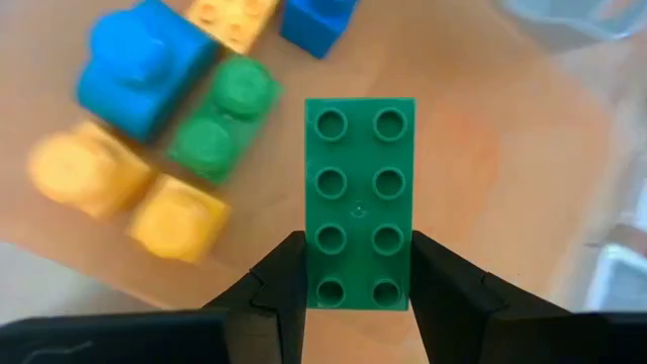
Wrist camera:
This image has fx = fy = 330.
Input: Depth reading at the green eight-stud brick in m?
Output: 0.093
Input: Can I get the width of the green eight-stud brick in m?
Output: 0.030
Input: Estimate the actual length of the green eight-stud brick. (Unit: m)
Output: 0.061
